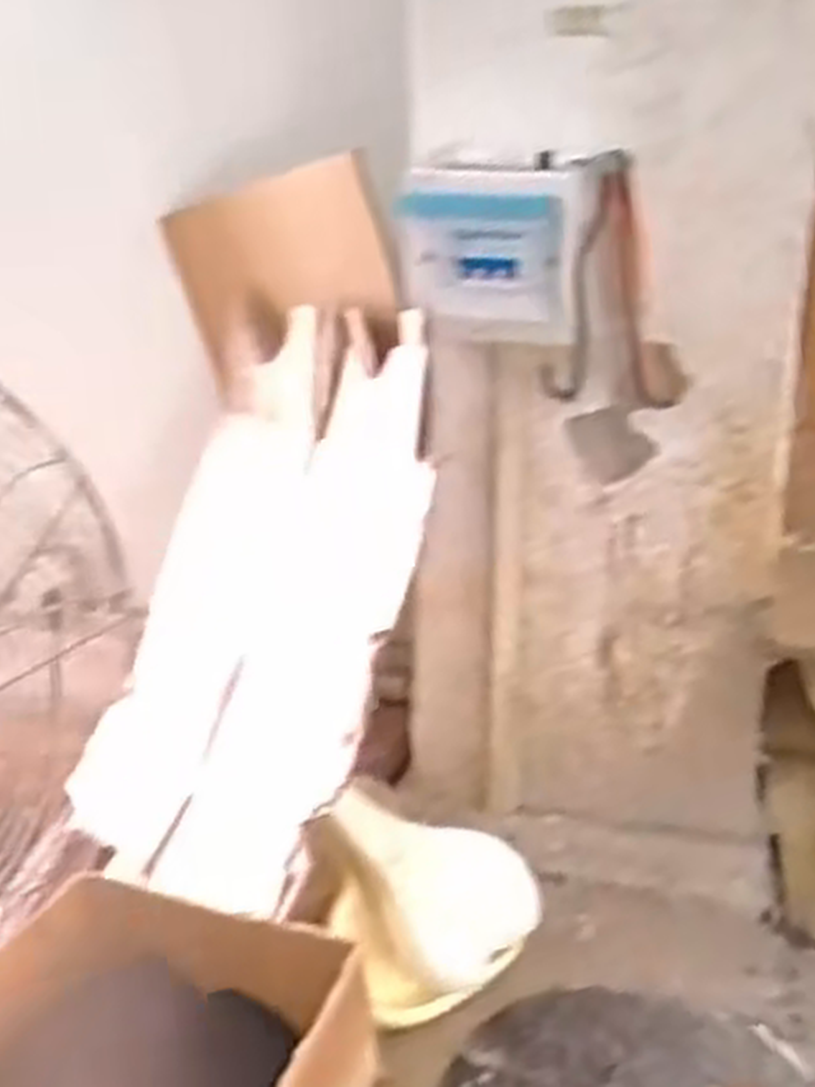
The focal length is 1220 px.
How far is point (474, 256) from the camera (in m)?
0.97
